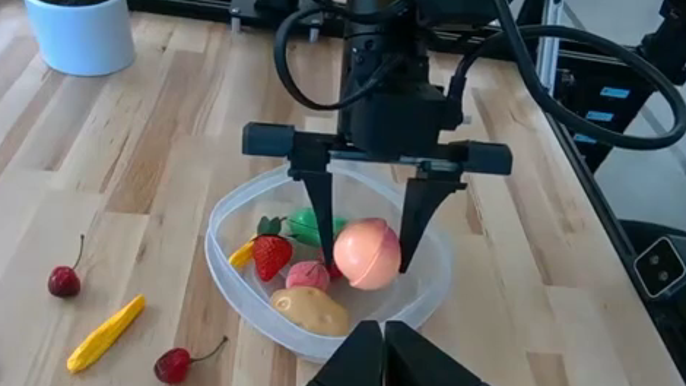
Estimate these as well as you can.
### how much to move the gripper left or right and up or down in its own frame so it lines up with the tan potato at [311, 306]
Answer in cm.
3.5 centimeters to the left; 8.5 centimeters down

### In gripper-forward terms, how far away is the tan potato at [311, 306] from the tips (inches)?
8.0 inches

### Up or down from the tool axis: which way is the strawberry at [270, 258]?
Down

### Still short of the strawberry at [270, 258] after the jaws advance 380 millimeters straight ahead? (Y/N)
N

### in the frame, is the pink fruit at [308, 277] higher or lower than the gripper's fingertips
Higher

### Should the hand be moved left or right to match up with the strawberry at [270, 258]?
Left

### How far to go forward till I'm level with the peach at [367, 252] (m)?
0.215 meters

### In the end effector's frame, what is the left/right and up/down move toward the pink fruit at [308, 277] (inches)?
1.5 inches to the left; 2.9 inches down

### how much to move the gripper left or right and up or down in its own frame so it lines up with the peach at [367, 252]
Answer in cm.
0.3 centimeters to the right; 4.9 centimeters down

